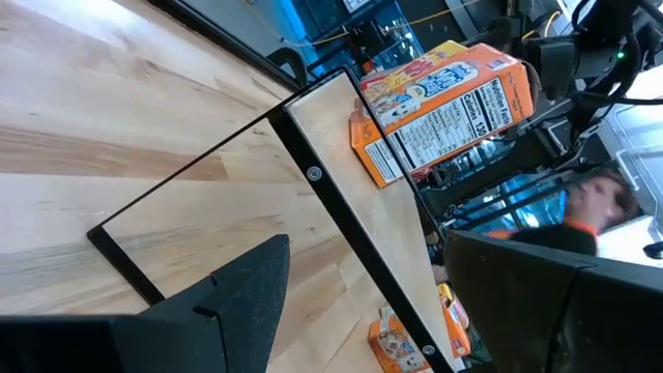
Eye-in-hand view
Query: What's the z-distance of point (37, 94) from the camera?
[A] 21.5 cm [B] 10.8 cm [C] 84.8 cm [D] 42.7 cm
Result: [A] 21.5 cm
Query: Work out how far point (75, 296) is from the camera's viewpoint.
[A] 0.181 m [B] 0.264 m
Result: [A] 0.181 m
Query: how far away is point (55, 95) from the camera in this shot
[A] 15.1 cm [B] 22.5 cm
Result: [B] 22.5 cm
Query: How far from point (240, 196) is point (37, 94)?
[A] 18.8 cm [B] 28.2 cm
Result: [A] 18.8 cm
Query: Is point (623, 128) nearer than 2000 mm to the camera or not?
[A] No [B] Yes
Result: [A] No
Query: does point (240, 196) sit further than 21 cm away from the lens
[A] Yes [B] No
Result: [A] Yes
